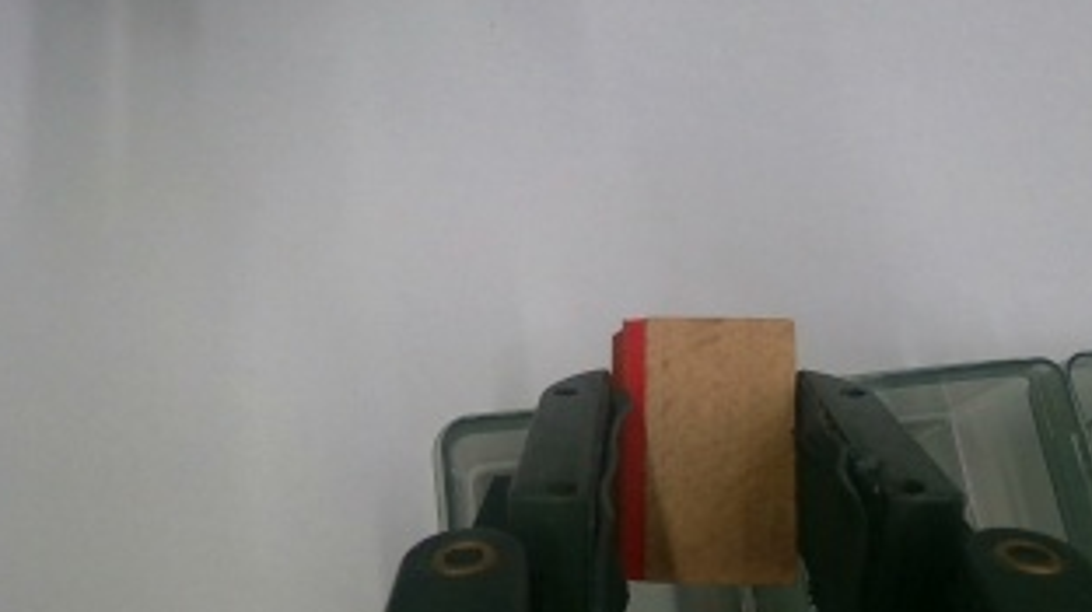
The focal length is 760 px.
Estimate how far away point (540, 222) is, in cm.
20.0
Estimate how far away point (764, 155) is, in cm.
21.5
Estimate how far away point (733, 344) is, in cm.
8.7
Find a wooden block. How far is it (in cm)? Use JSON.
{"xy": [705, 372], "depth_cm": 8.7}
